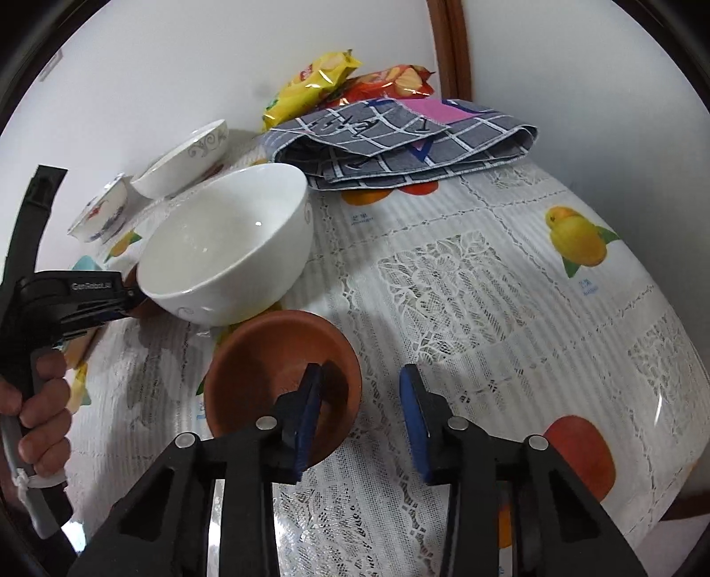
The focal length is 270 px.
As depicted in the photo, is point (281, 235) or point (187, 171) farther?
point (187, 171)

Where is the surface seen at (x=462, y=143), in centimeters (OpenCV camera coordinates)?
(9.3, -14.6, 20.8)

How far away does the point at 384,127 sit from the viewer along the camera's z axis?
0.25 m

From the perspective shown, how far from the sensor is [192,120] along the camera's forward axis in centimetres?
37.8

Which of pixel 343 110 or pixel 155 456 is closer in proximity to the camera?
pixel 155 456

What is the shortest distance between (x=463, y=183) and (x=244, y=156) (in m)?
0.34

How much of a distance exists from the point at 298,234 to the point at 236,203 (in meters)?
0.09

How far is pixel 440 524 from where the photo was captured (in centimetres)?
8.5

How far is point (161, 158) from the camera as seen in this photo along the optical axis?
1.223 feet

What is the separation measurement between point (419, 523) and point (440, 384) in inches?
2.65

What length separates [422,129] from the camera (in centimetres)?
23.1

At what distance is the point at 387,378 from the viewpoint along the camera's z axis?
0.13m

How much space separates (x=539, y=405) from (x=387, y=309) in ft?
0.32

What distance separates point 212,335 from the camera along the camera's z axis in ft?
0.54

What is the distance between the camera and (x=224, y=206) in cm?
18.3

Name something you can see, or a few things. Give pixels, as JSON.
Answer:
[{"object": "white bowl", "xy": [226, 262]}]

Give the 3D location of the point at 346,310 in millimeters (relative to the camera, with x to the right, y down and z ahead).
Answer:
(-8, 4, 157)

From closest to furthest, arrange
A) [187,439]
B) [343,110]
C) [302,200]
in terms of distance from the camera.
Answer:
[187,439]
[302,200]
[343,110]
